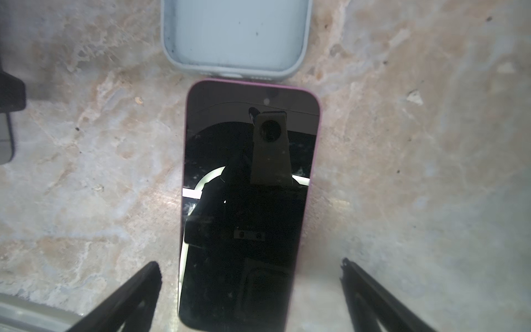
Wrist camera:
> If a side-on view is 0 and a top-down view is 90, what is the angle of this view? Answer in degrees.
81 degrees.
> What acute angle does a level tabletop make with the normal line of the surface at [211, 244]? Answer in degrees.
87 degrees.
